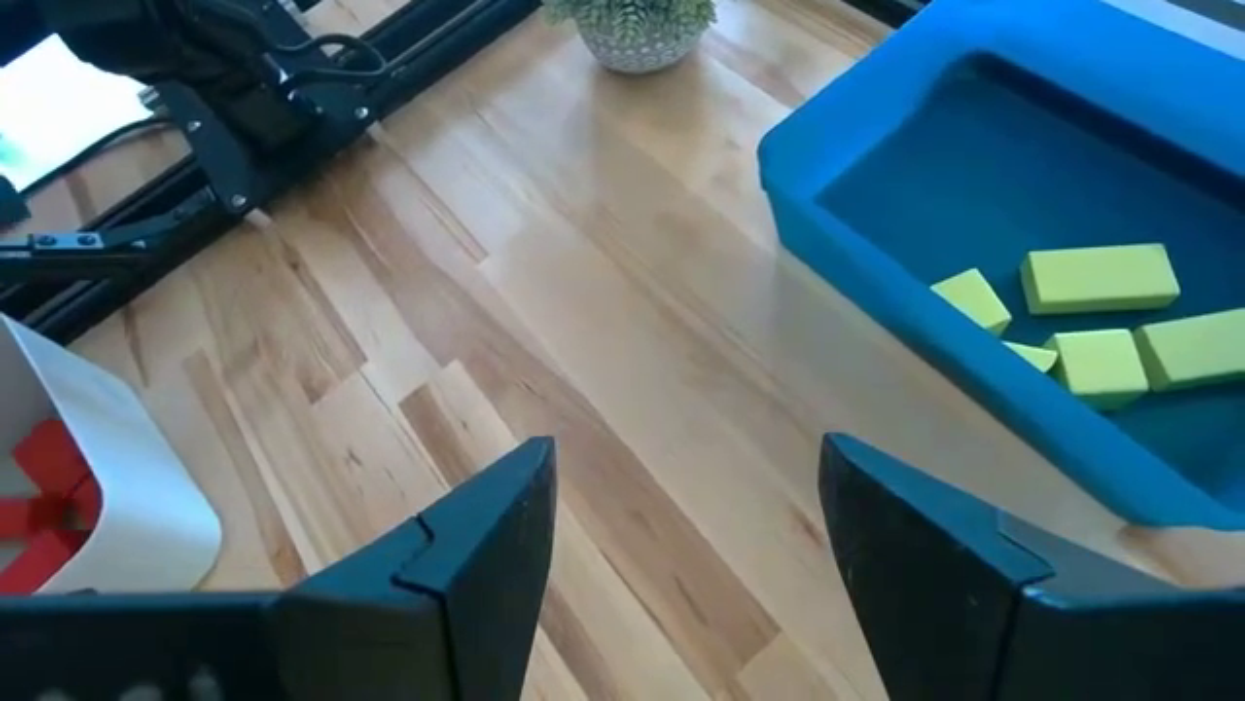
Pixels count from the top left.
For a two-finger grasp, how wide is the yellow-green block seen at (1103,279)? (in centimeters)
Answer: Around 3.1 cm
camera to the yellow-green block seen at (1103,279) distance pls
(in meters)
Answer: Around 0.303 m
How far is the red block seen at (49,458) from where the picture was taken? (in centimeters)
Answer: Around 38.0 cm
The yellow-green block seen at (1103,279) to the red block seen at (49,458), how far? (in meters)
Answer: Around 0.596 m
